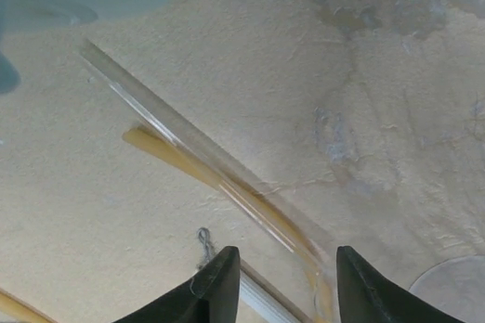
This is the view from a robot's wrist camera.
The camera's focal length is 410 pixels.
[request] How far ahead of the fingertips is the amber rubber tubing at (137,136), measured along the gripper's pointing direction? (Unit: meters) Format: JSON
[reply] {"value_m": 0.054}
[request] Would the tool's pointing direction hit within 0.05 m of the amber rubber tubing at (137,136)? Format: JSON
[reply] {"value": false}
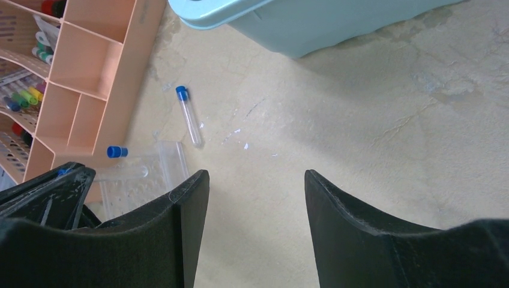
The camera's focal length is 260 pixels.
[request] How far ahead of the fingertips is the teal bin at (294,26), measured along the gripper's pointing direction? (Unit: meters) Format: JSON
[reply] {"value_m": 0.112}
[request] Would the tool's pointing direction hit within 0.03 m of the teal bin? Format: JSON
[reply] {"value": false}
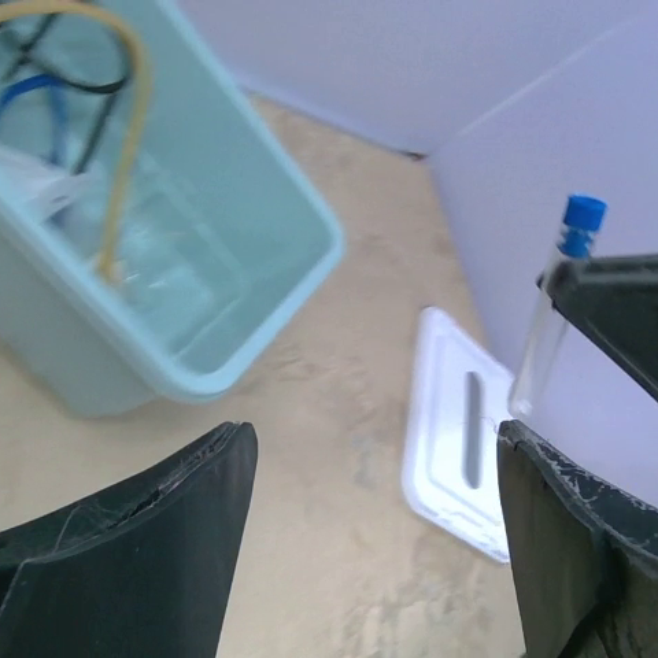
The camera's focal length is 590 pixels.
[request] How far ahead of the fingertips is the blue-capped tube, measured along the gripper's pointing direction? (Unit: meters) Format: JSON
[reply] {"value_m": 0.085}
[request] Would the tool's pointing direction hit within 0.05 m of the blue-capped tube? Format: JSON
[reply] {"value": false}
